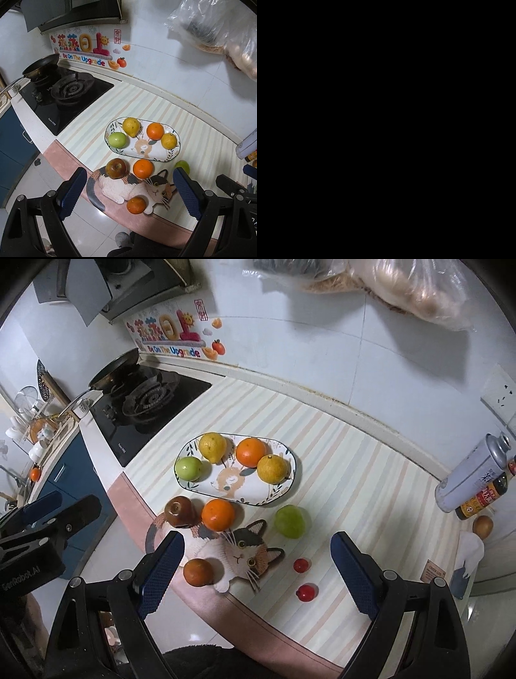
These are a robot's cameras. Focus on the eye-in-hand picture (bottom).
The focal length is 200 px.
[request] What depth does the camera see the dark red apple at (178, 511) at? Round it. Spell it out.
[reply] Fourteen inches.
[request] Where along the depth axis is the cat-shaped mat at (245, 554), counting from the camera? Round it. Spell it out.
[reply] Fourteen inches.
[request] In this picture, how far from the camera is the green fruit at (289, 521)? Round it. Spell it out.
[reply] Thirteen inches.
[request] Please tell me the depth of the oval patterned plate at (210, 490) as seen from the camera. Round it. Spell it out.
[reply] Sixteen inches.
